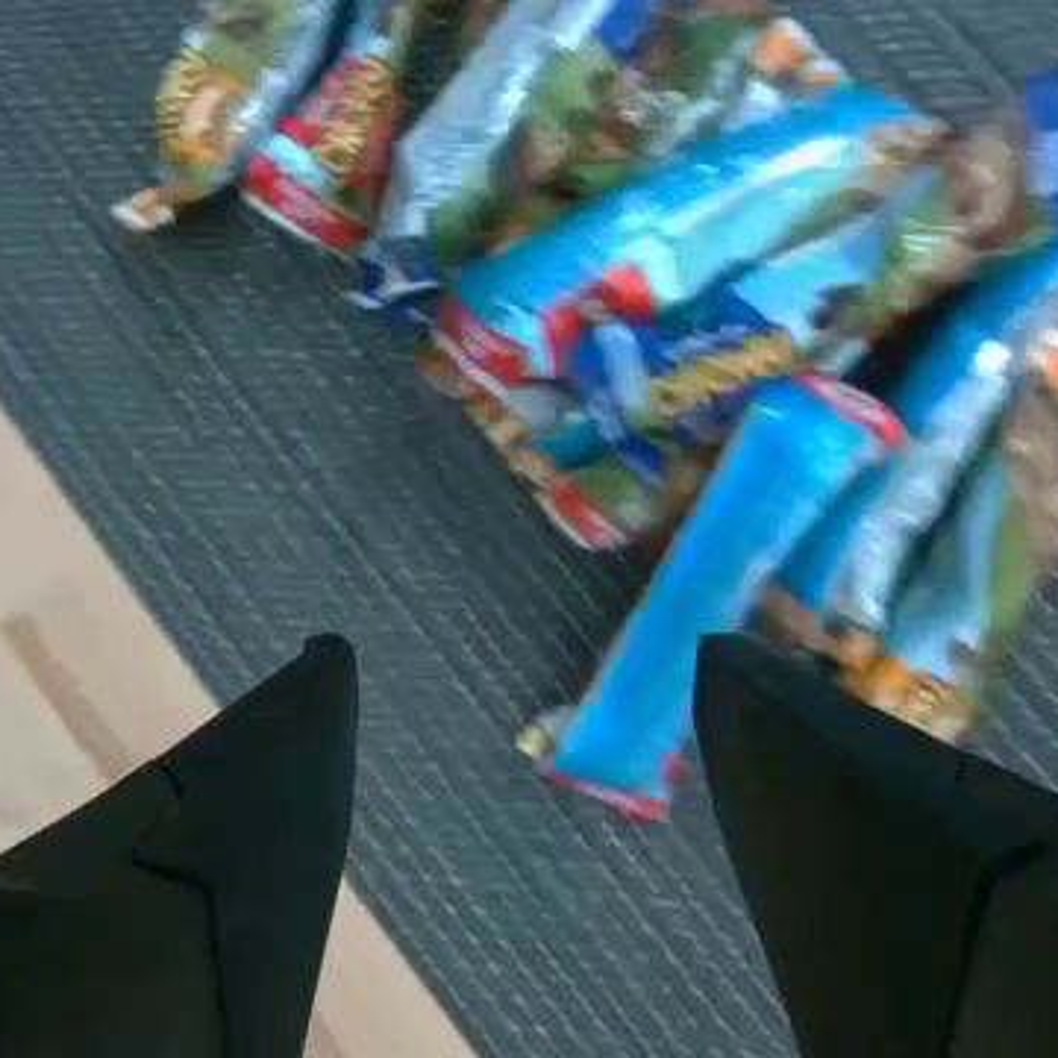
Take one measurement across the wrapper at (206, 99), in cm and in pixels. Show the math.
True size ~ 3.4 cm
Opposite edges: (163, 75), (269, 134)
Size in pixels = sqrt((269 - 163)**2 + (134 - 75)**2) = 121 px
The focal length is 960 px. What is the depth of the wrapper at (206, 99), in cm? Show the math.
Depth = focal length * true size / size in pixels = 960 * 3.4 / 121 = 27.0 cm
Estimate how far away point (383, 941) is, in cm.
27.6
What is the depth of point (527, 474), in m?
0.259
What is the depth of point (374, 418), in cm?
28.0
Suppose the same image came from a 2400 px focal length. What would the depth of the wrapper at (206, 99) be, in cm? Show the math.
Depth = focal length * true size / size in pixels = 2400 * 3.4 / 121 = 67.4 cm
